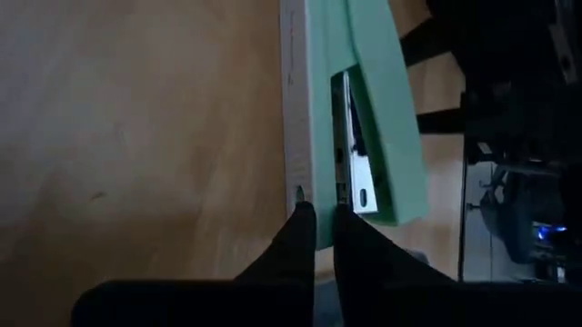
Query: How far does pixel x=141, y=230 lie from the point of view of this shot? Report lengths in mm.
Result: 78
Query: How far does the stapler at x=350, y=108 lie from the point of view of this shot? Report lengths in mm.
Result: 121
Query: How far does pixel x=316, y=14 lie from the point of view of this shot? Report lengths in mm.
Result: 110
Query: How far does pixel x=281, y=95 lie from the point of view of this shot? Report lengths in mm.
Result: 119
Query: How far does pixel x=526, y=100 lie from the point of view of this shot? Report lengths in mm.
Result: 122
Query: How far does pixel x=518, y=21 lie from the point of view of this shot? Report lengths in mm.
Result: 125
